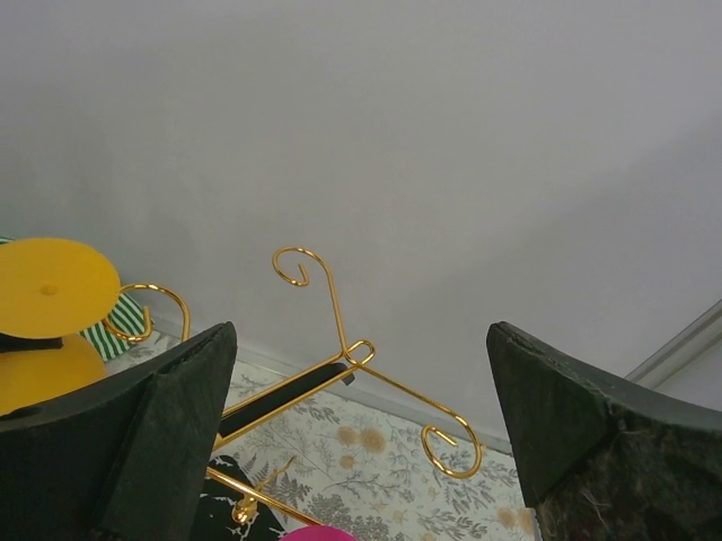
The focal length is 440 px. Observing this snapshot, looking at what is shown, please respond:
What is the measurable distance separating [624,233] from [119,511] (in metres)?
0.55

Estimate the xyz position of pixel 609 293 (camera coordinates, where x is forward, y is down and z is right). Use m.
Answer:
(0.555, 0.023, 0.310)

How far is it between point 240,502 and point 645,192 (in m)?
0.56

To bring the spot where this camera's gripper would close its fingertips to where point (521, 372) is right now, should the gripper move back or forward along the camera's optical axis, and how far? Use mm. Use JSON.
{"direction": "back", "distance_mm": 31}

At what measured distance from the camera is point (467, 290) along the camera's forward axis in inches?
22.61

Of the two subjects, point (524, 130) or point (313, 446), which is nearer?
point (524, 130)

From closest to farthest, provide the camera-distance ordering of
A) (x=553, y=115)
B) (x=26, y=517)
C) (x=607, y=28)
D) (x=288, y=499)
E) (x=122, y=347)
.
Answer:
(x=26, y=517), (x=607, y=28), (x=553, y=115), (x=288, y=499), (x=122, y=347)

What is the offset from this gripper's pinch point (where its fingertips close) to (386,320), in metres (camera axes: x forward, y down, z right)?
(0.470, 0.044, 0.031)

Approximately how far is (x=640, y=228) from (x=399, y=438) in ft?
1.40

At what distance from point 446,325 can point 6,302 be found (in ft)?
1.60

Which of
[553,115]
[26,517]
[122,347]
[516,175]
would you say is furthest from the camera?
[122,347]

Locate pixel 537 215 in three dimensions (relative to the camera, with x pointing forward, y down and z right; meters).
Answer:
(0.501, -0.068, 0.196)

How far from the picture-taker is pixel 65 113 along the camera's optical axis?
0.48 metres

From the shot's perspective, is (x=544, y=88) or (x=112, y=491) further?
(x=544, y=88)

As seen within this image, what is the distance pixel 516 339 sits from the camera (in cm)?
12.5

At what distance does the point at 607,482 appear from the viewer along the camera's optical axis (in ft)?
0.25

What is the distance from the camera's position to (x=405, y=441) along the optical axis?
0.66m

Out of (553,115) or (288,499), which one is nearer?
(553,115)

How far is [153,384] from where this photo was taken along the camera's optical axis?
0.303 feet

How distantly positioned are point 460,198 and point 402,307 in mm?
175

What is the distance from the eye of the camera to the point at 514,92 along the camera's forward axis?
42.6cm

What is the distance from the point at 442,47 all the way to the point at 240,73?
199 millimetres

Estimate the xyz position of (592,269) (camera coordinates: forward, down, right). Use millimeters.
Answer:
(537, -7, 279)

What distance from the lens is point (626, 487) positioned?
0.232ft

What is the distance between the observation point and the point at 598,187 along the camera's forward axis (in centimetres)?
47.4

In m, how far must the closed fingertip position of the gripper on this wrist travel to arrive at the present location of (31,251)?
0.24

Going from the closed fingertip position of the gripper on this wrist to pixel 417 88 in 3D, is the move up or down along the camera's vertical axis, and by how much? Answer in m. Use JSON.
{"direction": "up", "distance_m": 0.203}
